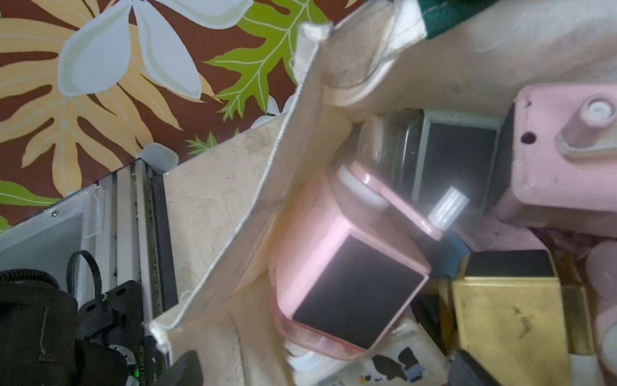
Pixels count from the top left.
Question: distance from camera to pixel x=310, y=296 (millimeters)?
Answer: Maybe 128 mm.

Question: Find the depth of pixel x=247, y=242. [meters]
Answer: Depth: 0.123 m.

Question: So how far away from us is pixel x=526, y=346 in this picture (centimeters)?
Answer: It's about 14.8 cm away.

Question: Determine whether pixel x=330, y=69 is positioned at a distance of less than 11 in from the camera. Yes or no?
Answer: Yes

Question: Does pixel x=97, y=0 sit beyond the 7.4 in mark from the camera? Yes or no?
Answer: Yes

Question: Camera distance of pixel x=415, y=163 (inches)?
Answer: Roughly 6.6 in.

